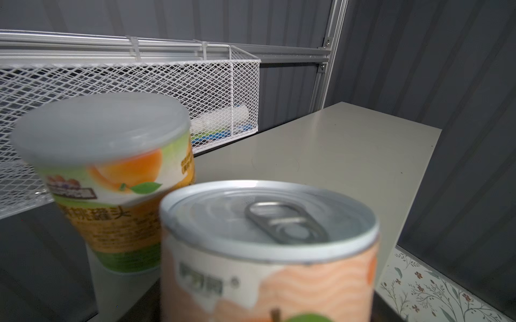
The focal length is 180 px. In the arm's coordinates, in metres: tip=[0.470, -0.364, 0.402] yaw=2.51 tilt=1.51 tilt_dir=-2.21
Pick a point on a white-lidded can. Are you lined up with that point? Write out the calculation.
White-lidded can: at (106, 156)
Going straight down, the gripper lands at: (254, 300)
Error right in the picture ≈ -0.067 m
Error up in the picture ≈ 0.014 m
Picture right, in the arm's axes = (cos(yaw), sin(yaw)) = (cos(2.51), sin(2.51)) = (-0.807, 0.590)
Picture up, in the arm's axes = (-sin(yaw), cos(yaw)) = (-0.590, -0.807)
Move = error right × picture right + error up × picture up = -0.067 × (-0.807, 0.590) + 0.014 × (-0.590, -0.807) = (0.046, -0.051) m
Goal = tip + move = (0.470, -0.364) + (0.046, -0.051) = (0.516, -0.415) m
Distance to move = √(0.046² + (-0.051)²) = 0.069 m
Lined up (within 0.02 m)? 0.069 ≥ 0.02, so no
